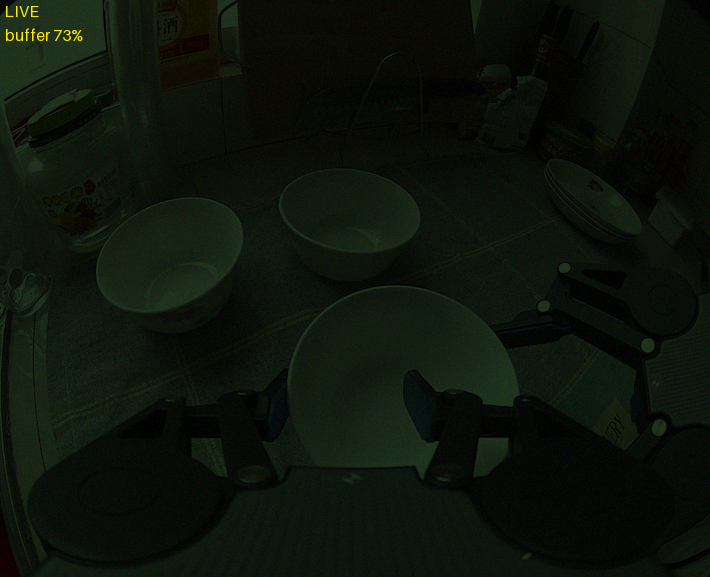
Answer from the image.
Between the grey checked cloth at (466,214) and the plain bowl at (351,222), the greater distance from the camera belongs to the grey checked cloth.
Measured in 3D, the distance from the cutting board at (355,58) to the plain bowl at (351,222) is 0.204 metres.
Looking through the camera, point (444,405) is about 0.108 metres away.
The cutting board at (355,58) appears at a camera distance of 0.305 metres.
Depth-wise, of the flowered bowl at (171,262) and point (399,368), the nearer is point (399,368).
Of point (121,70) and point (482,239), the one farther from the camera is point (482,239).
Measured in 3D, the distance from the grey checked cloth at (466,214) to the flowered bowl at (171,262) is 0.306 metres.
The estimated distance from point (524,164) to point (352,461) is 0.545 metres.
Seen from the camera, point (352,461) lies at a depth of 0.144 metres.
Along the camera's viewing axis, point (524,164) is 0.481 metres out.
